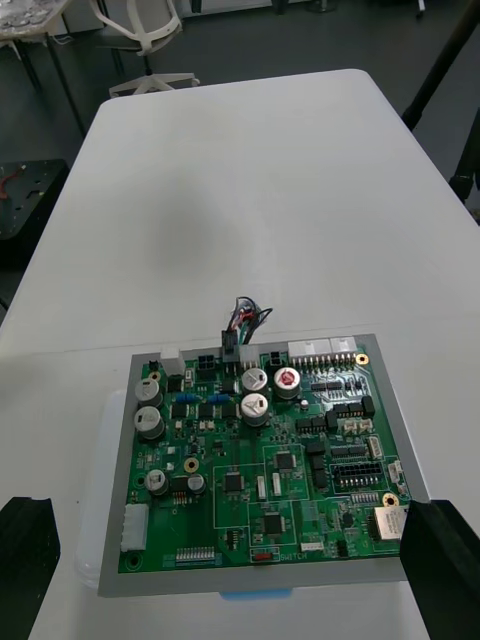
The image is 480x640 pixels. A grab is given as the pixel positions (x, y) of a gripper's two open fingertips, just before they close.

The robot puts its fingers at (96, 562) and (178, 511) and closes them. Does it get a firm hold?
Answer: Yes

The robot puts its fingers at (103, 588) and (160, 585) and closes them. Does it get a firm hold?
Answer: No

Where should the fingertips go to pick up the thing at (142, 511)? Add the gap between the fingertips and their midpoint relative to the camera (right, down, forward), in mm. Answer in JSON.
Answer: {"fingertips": [[106, 530], [166, 528]], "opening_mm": 37, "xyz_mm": [-58, 124, 232]}

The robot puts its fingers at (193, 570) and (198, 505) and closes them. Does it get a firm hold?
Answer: No

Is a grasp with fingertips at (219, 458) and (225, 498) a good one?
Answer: No

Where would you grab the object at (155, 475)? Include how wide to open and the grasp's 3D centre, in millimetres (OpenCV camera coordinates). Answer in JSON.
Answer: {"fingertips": [[172, 523], [173, 449]], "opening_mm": 46, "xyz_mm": [-38, 102, 245]}

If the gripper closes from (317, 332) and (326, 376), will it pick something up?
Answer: Yes

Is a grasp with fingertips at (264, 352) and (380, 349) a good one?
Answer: No

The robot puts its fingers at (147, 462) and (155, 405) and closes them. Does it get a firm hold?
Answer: No

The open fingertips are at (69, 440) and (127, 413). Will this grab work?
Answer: No

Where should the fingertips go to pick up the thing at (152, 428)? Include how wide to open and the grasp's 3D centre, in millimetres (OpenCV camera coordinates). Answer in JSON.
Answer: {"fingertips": [[109, 424], [197, 428]], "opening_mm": 63, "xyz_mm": [-57, 73, 271]}

